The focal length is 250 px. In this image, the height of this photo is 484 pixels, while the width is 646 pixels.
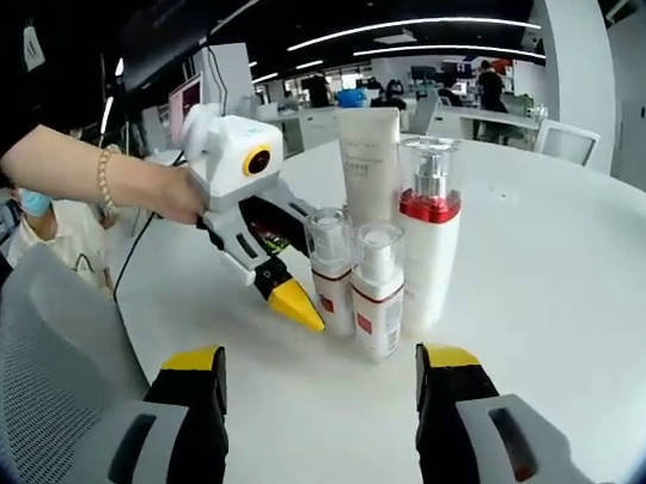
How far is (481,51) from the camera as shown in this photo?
3.187 m

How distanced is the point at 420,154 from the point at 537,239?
30.6 centimetres

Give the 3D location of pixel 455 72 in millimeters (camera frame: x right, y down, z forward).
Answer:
(2507, -3189, 3505)

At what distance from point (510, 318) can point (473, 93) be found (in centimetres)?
493.8

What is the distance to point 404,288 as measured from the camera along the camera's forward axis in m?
0.192

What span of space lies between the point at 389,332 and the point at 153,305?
31.8 cm

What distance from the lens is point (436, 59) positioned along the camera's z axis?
365.3 centimetres

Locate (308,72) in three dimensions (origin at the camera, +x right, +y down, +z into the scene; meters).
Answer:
(-0.316, -3.669, 4.592)

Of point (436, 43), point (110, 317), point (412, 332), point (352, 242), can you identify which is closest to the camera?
point (352, 242)

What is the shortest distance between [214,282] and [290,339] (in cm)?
15.6

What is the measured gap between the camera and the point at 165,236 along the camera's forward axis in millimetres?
490

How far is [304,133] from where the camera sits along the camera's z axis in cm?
294.2

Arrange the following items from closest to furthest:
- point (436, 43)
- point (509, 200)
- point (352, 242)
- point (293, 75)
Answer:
1. point (352, 242)
2. point (509, 200)
3. point (436, 43)
4. point (293, 75)

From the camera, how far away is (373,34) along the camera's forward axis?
3.826 meters

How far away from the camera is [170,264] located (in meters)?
0.386

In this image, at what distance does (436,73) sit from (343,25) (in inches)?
78.35

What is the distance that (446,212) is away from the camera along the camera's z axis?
14.6 cm

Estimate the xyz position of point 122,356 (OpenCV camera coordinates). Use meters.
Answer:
(-0.244, 0.142, 0.214)

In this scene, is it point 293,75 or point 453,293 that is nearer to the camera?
point 453,293

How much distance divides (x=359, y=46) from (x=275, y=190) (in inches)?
221.38

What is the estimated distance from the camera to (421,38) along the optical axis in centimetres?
357.2

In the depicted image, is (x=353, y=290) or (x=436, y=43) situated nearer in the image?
(x=353, y=290)

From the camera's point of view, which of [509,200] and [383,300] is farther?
[509,200]
